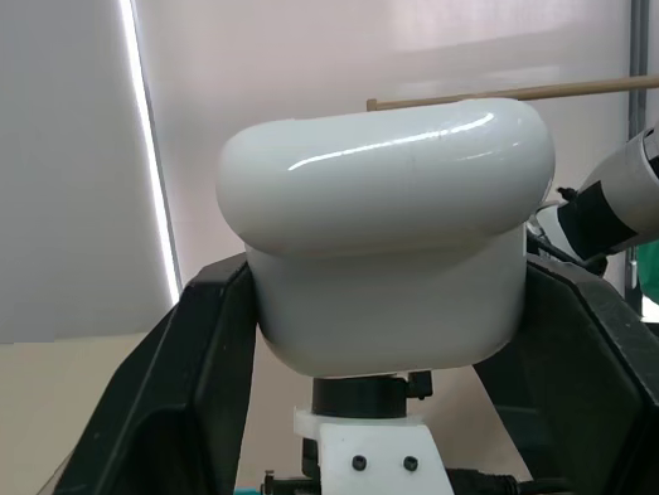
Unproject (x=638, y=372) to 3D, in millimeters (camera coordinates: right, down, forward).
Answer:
(38, 15, 59)

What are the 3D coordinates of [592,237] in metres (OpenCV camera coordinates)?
(0.175, -0.007, 0.321)

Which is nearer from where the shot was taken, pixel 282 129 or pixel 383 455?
pixel 282 129

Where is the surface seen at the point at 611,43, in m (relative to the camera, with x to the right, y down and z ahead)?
(0.526, -0.381, 0.893)

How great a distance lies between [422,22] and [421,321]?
946 millimetres

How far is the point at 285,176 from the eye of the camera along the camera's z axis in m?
0.075

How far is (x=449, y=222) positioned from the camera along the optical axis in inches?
2.96

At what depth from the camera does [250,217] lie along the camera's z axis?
7.7 cm

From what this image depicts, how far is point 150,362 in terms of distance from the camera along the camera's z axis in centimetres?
6.5

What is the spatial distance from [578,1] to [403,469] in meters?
0.968

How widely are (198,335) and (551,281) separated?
5.7 centimetres

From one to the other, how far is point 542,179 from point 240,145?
47mm

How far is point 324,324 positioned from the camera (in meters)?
0.090

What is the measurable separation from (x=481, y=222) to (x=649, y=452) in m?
0.037

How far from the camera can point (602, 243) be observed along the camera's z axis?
0.320 metres

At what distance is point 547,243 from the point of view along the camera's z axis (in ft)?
1.046

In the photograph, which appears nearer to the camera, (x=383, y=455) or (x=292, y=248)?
(x=292, y=248)

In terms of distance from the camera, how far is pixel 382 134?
0.247ft

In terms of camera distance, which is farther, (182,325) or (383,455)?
(383,455)

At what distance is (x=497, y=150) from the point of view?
0.235ft

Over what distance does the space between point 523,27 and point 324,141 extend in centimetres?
98.5
